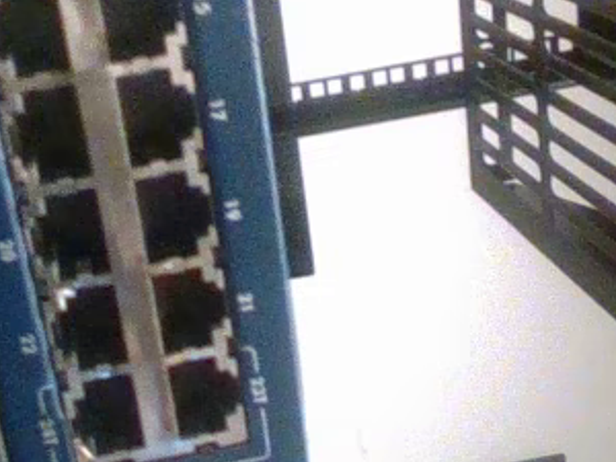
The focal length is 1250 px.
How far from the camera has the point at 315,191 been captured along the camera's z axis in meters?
2.797

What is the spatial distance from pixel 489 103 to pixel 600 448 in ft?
9.094

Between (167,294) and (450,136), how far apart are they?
8.754 feet

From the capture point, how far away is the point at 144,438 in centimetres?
18.0

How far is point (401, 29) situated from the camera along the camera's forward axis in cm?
246.9

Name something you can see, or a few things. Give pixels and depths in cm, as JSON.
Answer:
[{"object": "blue switch", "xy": [261, 208], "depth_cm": 17.2}, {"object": "port block", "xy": [107, 146], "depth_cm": 16.5}]

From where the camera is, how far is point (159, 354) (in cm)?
17.6

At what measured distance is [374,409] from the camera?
300.3 cm

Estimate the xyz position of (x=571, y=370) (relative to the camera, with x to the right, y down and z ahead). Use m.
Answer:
(0.644, 0.342, 3.075)

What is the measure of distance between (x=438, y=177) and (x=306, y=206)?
303 mm

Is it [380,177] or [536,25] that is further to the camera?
[380,177]

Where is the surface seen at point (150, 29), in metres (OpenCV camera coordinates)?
(-0.020, -0.026, 0.162)

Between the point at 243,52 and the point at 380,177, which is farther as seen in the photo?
the point at 380,177

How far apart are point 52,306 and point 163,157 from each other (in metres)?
0.026

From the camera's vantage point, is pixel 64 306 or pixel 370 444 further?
pixel 370 444

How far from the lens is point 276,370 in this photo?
180mm

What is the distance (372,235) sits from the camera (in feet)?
9.346

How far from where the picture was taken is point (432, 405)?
119.38 inches
